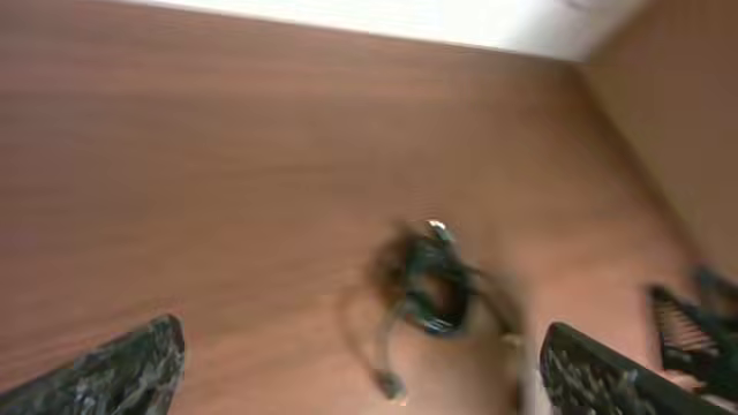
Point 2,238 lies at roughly 11.7 in from the camera.
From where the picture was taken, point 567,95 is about 34.3 in away.
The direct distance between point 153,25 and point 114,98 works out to 4.9 in.
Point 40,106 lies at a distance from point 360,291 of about 14.3 in.
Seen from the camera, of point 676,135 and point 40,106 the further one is point 676,135.
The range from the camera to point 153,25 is 17.7 in.
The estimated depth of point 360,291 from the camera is 16.3 in.
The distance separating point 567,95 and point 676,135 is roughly 9.4 in.
